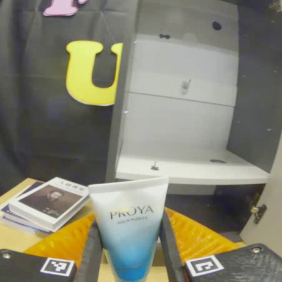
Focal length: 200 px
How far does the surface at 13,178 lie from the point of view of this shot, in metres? The camera is 0.832 m from the surface at 13,178.
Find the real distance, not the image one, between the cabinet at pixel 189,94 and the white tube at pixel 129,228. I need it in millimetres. Around 588 mm.
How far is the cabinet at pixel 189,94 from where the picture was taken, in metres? The camera is 0.629 m from the cabinet at pixel 189,94.
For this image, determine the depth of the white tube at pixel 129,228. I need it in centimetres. Roughly 11.8 cm.
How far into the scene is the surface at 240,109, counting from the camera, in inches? I'd say 23.5 in.
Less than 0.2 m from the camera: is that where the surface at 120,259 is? yes
